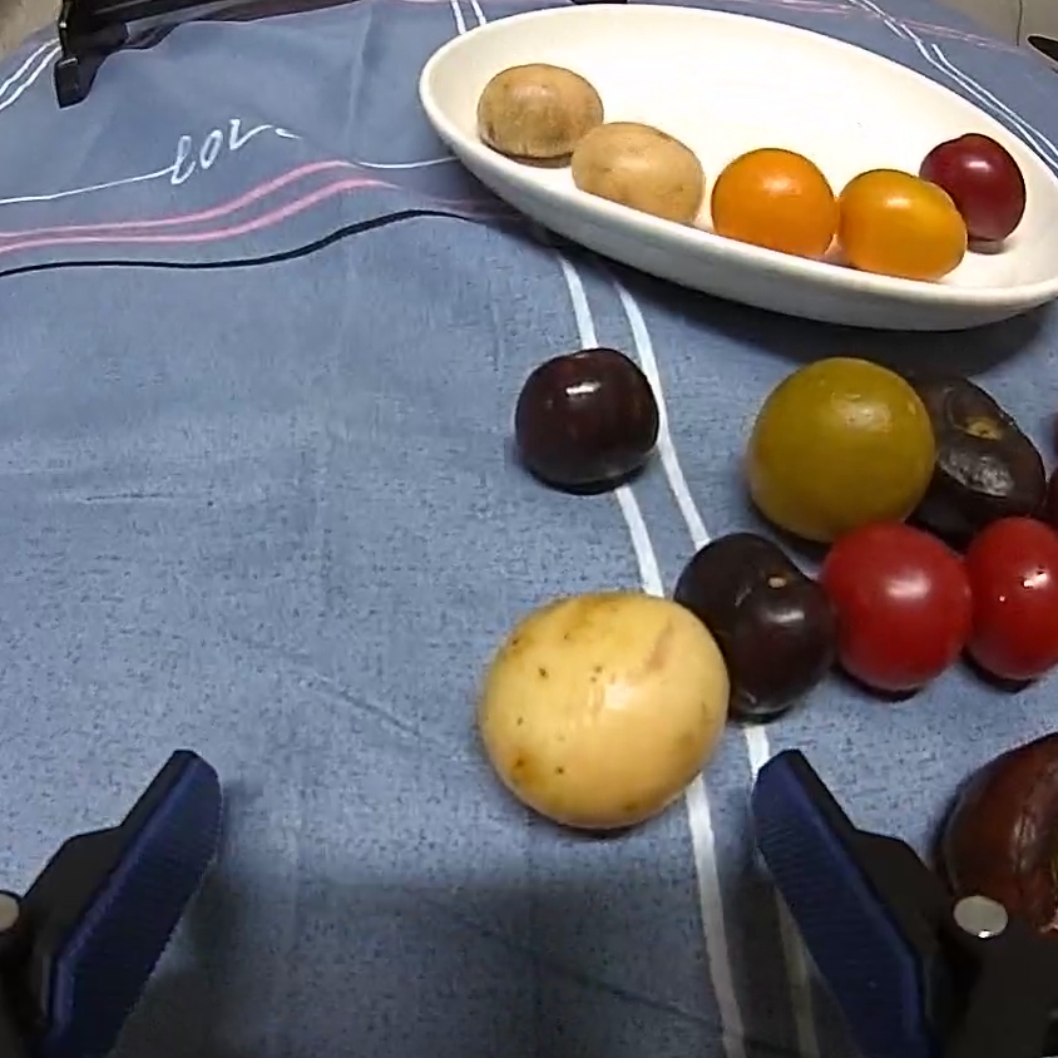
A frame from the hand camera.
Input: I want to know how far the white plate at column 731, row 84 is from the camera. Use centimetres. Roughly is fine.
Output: About 30 centimetres from the camera.
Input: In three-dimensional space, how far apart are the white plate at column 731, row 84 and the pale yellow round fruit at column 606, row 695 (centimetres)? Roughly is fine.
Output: approx 32 centimetres
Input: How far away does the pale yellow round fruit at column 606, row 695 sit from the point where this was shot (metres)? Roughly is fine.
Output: 0.10 metres or so.
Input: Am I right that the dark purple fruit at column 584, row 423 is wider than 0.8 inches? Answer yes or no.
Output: yes
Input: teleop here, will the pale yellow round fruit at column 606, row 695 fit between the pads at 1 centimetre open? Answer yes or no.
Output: no
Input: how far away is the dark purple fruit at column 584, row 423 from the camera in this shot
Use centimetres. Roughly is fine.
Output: The dark purple fruit at column 584, row 423 sits about 16 centimetres away.
